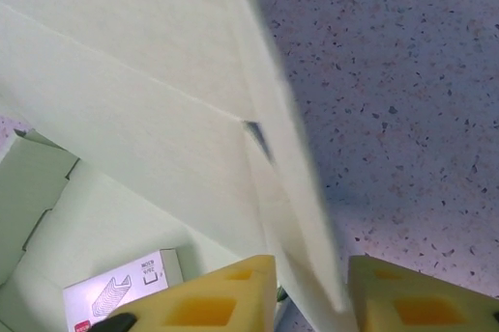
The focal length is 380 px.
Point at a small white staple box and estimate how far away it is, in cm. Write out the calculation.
Location: (95, 297)
Edges: (66, 316), (176, 256)
Size in pixels = √((176 − 66)² + (316 − 256)²) = 125 px
Physical size ≈ 5.8 cm
Distance from the camera = focal length × physical size / size in pixels = 380 × 5.8 / 125 = 17.6 cm
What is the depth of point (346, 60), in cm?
20.5
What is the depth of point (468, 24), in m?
0.197
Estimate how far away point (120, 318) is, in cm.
6.3
